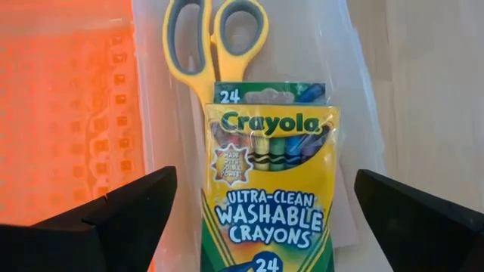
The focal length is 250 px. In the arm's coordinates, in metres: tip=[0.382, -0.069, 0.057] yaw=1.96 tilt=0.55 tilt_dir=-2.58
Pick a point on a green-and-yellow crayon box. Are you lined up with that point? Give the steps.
Green-and-yellow crayon box: at (269, 185)
Spot straight below the gripper: (267, 182)
Offset right in the image ~ 0.001 m
Offset up in the image ~ -0.002 m
Image right, in the arm's axes = (cos(yaw), sin(yaw)) = (cos(1.96), sin(1.96)) = (-0.379, 0.925)
Image up, in the arm's axes = (-sin(yaw), cos(yaw)) = (-0.925, -0.379)
Move = offset right * image right + offset up * image up = 0.001 * (-0.379, 0.925) + (-0.002) * (-0.925, -0.379) = (0.001, 0.002) m
Goal = tip + move = (0.382, -0.069) + (0.001, 0.002) = (0.383, -0.067) m
Length of the move = sqrt(0.001**2 + 0.002**2) = 0.002 m
Lined up (within 0.02 m)? 0.002 < 0.02, so yes
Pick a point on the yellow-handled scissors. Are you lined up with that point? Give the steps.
Yellow-handled scissors: at (215, 41)
Spot straight below the gripper: (267, 182)
Offset right in the image ~ -0.034 m
Offset up in the image ~ 0.097 m
Image right, in the arm's axes = (cos(yaw), sin(yaw)) = (cos(1.96), sin(1.96)) = (-0.379, 0.925)
Image up, in the arm's axes = (-sin(yaw), cos(yaw)) = (-0.925, -0.379)
Move = offset right * image right + offset up * image up = -0.034 * (-0.379, 0.925) + 0.097 * (-0.925, -0.379) = (-0.077, -0.068) m
Goal = tip + move = (0.382, -0.069) + (-0.077, -0.068) = (0.305, -0.137) m
Length of the move = sqrt((-0.077)**2 + (-0.068)**2) = 0.103 m
Lined up (within 0.02 m)? 0.103 >= 0.02, so no
